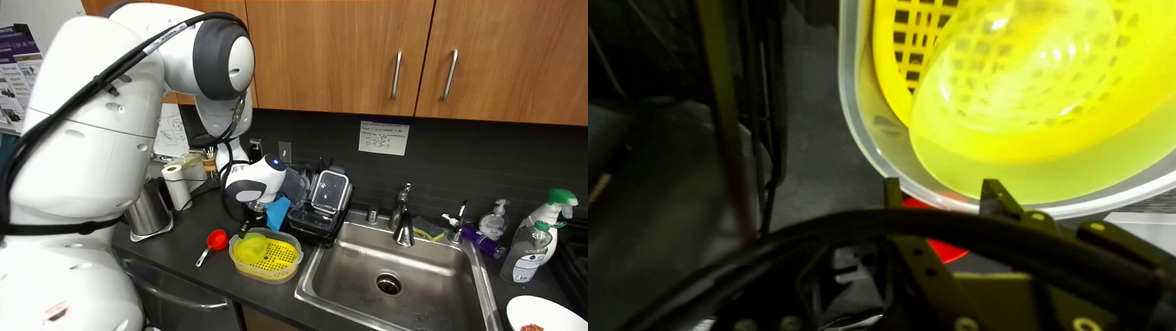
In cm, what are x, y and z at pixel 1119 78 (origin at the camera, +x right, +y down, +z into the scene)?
(12.7, -4.6, 18.1)

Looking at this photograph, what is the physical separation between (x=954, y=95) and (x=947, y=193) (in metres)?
0.056

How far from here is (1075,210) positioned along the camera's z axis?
6.86 inches

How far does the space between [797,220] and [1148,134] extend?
10.96 inches

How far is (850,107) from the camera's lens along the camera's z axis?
15.1 centimetres

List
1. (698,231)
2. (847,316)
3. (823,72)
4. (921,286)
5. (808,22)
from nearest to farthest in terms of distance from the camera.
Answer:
(921,286)
(698,231)
(808,22)
(823,72)
(847,316)

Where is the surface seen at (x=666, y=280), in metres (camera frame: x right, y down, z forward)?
(-0.092, 0.048, 0.143)

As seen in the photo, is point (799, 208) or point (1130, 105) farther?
point (799, 208)

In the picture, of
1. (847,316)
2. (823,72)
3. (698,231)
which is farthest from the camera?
(847,316)

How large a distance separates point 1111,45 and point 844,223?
0.524 ft

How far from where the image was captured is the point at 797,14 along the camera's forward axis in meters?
0.181

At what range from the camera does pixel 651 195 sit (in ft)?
0.490

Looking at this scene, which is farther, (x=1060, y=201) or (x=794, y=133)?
(x=794, y=133)

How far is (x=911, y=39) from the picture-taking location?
17.4 centimetres

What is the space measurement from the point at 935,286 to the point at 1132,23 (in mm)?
164

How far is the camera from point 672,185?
0.512ft

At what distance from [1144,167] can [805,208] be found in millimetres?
253

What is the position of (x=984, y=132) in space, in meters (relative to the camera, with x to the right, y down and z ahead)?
(0.062, -0.020, 0.205)

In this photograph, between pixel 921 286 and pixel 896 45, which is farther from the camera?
pixel 896 45

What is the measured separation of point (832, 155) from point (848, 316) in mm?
352

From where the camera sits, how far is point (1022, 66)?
17.9cm

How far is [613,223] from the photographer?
137 mm

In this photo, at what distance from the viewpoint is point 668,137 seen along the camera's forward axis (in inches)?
6.36
